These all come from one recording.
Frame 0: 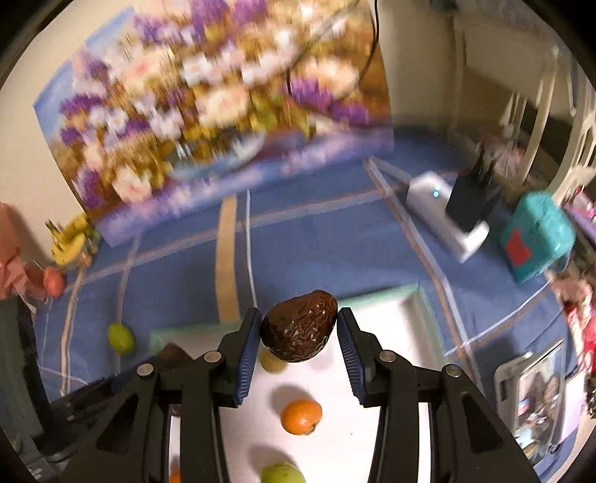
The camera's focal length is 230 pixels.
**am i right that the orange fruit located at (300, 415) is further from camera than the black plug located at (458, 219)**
No.

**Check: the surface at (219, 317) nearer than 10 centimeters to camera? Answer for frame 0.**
No.

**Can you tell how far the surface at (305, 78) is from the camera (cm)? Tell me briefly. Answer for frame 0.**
Somewhere near 23.5 centimeters.

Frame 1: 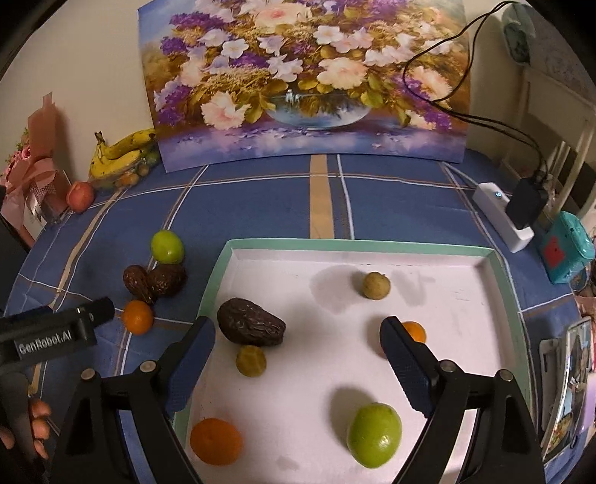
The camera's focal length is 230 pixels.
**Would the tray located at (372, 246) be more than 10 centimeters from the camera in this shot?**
Yes.

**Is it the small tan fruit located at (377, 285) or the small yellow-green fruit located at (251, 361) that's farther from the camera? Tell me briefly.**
the small tan fruit

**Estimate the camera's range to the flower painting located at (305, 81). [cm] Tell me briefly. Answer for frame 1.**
Its depth is about 29.3 centimeters.

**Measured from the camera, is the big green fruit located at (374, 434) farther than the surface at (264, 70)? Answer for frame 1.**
No.

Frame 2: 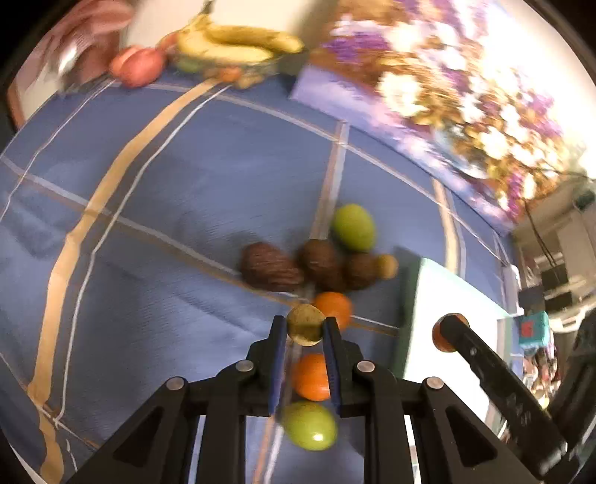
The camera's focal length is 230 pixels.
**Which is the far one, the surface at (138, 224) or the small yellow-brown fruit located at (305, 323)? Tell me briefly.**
the surface at (138, 224)

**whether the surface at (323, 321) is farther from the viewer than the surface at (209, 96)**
No.

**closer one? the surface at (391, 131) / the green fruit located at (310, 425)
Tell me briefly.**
The green fruit located at (310, 425) is closer to the camera.

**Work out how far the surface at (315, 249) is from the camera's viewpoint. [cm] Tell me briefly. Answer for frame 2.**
Its depth is about 18.2 centimeters.

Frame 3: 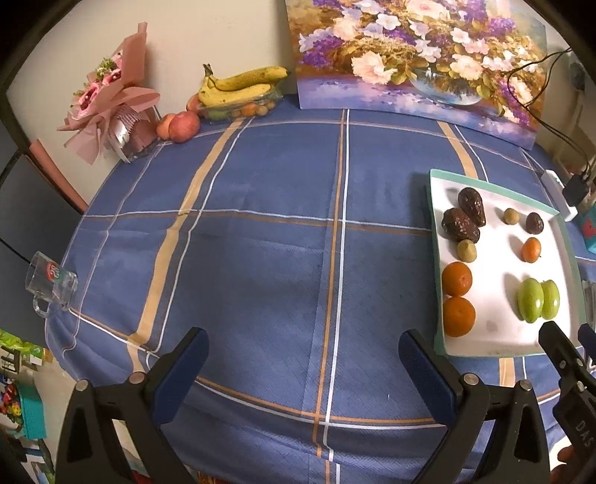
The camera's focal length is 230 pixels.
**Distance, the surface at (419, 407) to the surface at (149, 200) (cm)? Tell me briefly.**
My estimate is 48.1 centimeters.

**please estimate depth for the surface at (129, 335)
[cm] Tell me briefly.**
Around 22.1 centimeters.

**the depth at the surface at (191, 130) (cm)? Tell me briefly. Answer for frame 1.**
Estimated at 34.4 centimeters.

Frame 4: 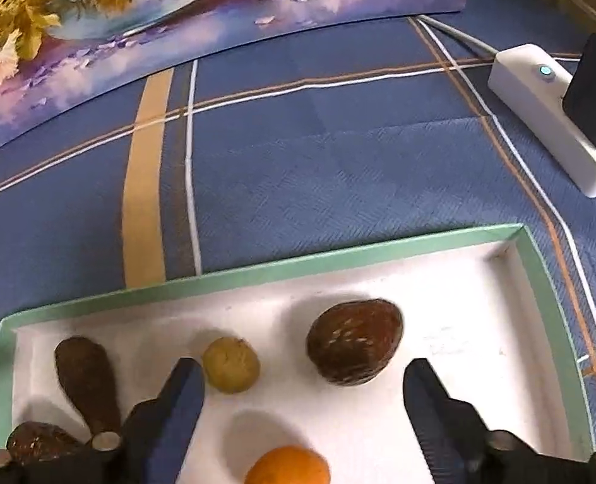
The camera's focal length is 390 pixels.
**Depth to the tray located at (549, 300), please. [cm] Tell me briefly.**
Estimated at 14.1 centimeters.

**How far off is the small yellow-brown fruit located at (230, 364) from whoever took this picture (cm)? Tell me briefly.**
Approximately 15.2 centimeters.

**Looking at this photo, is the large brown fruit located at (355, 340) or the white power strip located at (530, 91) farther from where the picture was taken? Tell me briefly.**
The white power strip, by depth.

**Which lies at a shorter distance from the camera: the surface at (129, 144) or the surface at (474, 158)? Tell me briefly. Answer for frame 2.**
The surface at (129, 144), I think.

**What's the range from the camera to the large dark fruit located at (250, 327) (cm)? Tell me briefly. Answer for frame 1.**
About 16.2 centimeters from the camera.

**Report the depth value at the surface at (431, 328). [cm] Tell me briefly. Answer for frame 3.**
About 19.1 centimeters.

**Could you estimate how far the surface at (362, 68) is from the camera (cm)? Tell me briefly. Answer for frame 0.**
Roughly 22.7 centimeters.

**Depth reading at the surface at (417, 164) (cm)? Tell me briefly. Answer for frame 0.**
The camera is 30.7 centimeters from the surface at (417, 164).

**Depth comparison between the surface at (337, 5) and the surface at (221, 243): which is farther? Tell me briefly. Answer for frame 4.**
I think the surface at (337, 5).

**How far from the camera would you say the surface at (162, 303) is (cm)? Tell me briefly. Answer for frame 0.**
Its depth is about 26.1 centimeters.

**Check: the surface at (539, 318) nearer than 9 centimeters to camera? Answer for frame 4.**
No.

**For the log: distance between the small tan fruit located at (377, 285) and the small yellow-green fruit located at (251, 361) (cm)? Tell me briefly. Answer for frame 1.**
About 11.5 centimeters apart.

